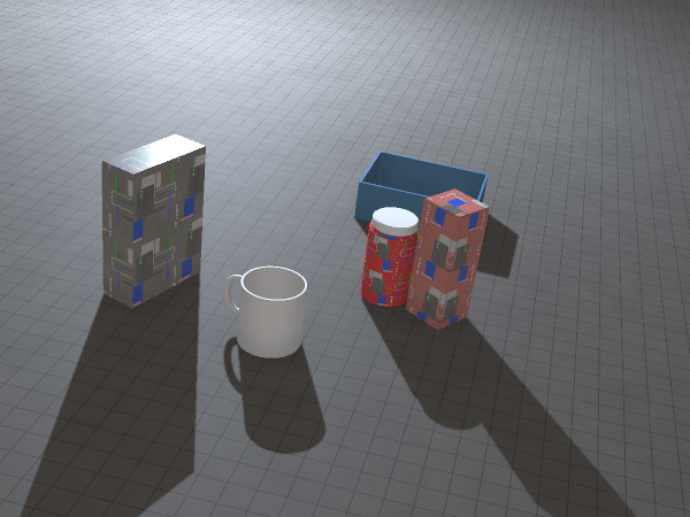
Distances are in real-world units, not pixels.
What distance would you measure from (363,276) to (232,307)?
217mm

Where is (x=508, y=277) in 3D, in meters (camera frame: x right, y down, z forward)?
(0.279, 0.032, 1.586)

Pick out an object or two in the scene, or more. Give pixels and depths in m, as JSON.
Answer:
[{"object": "jar", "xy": [389, 256], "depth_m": 1.406}, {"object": "box", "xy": [446, 257], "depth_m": 1.363}, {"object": "mug", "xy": [269, 317], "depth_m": 1.278}]

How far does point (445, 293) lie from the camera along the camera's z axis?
1386mm

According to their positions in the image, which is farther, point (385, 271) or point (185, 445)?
point (385, 271)

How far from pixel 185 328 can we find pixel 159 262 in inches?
4.36

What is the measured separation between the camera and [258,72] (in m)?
2.346

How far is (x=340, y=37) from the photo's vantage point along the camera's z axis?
8.865 feet

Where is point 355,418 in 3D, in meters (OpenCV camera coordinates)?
(0.014, 0.207, 1.216)

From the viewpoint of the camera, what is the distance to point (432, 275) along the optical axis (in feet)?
4.573

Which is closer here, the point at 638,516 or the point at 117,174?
the point at 638,516

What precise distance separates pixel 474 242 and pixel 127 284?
0.506 metres

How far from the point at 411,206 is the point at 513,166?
43.8 centimetres

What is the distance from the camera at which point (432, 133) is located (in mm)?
2127

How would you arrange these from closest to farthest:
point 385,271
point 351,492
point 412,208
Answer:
point 351,492
point 385,271
point 412,208

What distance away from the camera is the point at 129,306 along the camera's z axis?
1381 mm

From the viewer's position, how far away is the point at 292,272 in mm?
1337

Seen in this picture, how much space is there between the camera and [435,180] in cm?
180.7
